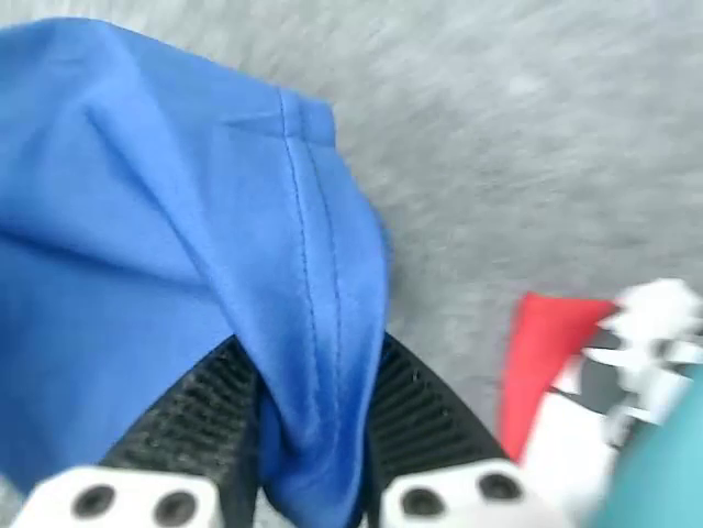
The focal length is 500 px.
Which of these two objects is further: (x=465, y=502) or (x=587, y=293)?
(x=587, y=293)

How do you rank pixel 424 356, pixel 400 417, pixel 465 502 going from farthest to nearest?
pixel 424 356 → pixel 400 417 → pixel 465 502

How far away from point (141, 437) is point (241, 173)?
58mm

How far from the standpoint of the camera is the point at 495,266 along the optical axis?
9.15 inches

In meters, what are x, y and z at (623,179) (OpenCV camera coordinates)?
(0.130, -0.036, 0.235)

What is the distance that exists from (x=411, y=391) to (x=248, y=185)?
0.188 ft

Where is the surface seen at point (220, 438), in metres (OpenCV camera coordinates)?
(-0.022, 0.032, 0.087)

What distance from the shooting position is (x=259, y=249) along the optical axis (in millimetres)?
109

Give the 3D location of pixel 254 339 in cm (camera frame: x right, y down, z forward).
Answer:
(-1.9, 1.7, 10.5)

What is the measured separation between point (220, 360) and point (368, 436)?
1.49 inches

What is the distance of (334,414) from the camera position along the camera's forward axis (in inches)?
4.04

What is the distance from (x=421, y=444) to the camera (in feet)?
0.29

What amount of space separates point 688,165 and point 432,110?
0.12m

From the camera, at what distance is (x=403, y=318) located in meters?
0.23

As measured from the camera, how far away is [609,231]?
23.4cm

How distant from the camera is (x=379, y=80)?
0.772 ft

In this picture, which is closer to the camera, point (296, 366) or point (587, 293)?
point (296, 366)

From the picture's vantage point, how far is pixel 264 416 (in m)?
0.10

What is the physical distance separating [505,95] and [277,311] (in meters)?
0.18

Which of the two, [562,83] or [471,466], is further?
[562,83]

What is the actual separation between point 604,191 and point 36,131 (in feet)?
0.74

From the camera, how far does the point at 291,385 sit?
0.10 m

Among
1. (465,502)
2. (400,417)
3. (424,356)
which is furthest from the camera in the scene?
(424,356)
